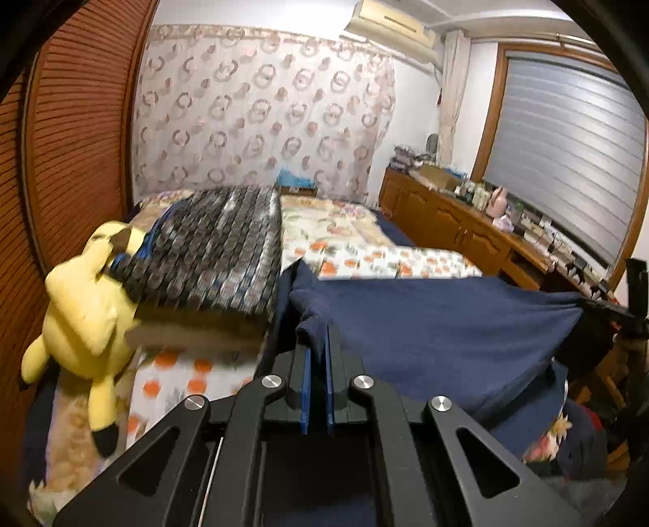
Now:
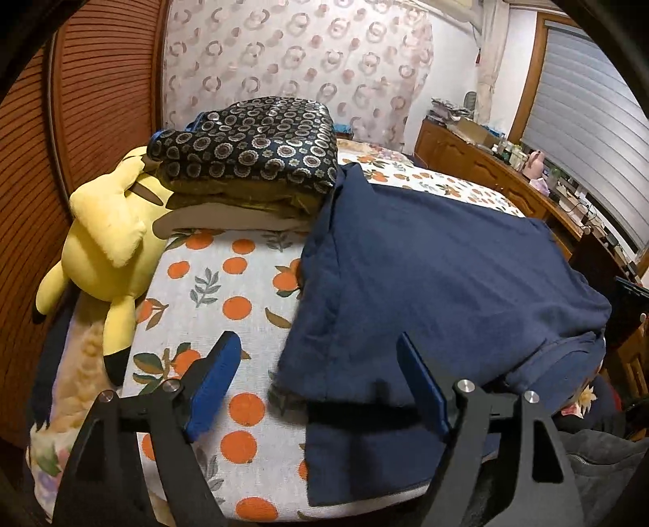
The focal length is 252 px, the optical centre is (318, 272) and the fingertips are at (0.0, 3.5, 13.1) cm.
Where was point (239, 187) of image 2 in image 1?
[192, 316]
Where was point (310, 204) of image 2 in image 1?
[255, 331]
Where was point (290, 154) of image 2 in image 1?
[232, 292]
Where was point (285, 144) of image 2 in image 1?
[229, 276]
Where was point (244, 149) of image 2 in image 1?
[192, 288]
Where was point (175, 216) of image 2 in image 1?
[141, 332]
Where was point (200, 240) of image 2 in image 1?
[167, 359]
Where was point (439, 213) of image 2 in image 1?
[392, 297]
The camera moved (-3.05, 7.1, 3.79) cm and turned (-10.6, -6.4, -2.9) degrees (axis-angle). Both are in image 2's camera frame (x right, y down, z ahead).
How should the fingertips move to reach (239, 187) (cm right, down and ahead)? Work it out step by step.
Same point in image 1: (192, 316)
Lens distortion: too large to triangulate
Depth by eye ≈ 20.7 cm
Right of the camera ≈ -7.0 cm
Down from the camera ≈ -7.6 cm
From the fingertips = (right, down, depth) - fingertips = (-7.0, -7.6, 20.7) - (0.0, 3.5, 13.1) = (-7.0, -11.1, 7.6) cm
Between the fingers? no
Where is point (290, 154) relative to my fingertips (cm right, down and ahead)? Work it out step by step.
Same point in image 1: (232, 292)
Lens distortion: too large to triangulate
Depth by eye ≈ 19.4 cm
Right of the camera ≈ -2.3 cm
Down from the camera ≈ -9.9 cm
From the fingertips = (right, down, depth) - fingertips = (-2.3, -9.9, 19.4) - (0.0, 3.5, 13.1) = (-2.3, -13.4, 6.3) cm
Between the fingers? no
